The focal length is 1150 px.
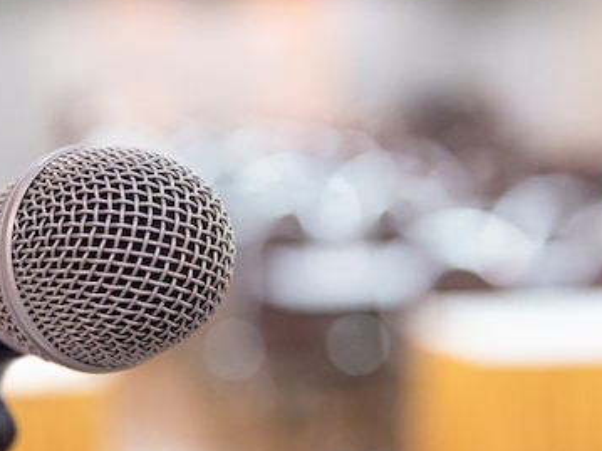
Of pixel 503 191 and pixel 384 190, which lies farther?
pixel 503 191

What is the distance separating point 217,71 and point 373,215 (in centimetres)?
879

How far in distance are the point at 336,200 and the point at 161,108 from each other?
25.2 feet

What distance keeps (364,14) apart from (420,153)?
354cm

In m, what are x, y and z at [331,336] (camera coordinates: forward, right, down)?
(4.80, 0.13, 0.46)

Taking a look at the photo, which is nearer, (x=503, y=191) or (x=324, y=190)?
(x=324, y=190)

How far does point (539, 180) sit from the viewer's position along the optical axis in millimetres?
8712

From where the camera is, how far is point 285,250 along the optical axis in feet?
15.7

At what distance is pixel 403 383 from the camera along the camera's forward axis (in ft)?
16.2

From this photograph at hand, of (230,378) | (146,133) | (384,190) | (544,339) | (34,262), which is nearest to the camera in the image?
(34,262)

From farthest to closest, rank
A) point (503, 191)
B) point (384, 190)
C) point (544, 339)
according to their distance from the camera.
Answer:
point (503, 191) → point (384, 190) → point (544, 339)

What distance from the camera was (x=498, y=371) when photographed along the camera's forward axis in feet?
7.79

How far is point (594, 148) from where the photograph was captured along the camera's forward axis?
40.2ft

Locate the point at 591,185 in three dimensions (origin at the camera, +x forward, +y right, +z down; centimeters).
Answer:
(860, 215, -30)

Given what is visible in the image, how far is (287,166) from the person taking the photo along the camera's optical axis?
8.79 metres

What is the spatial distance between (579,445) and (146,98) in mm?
11690

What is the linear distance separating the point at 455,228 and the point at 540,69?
8947 millimetres

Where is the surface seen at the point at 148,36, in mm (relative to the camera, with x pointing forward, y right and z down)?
(13529, -1809, -2247)

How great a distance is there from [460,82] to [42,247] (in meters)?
14.6

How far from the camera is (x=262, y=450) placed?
4.73 meters

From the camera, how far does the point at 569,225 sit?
16.6 feet

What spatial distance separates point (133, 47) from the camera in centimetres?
1350

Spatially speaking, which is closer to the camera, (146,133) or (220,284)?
(220,284)
